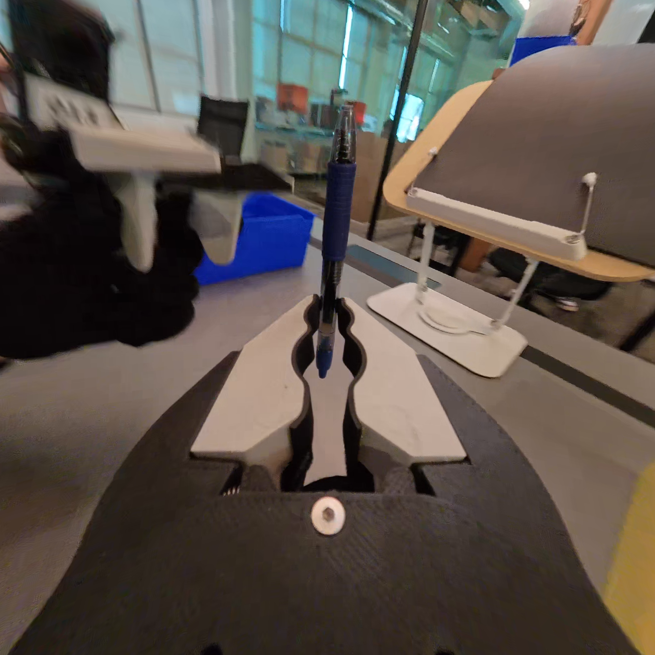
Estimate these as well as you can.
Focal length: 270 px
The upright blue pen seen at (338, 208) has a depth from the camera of 11 cm.
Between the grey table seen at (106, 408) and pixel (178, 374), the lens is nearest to the grey table seen at (106, 408).
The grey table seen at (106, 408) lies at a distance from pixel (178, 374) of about 6 cm.
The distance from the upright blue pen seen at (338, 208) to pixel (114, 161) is 9 cm.
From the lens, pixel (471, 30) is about 386 cm away.
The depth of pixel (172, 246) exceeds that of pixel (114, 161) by 7 cm.
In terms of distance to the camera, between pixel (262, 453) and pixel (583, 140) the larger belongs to pixel (583, 140).
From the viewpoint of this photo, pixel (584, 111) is 33 cm away.
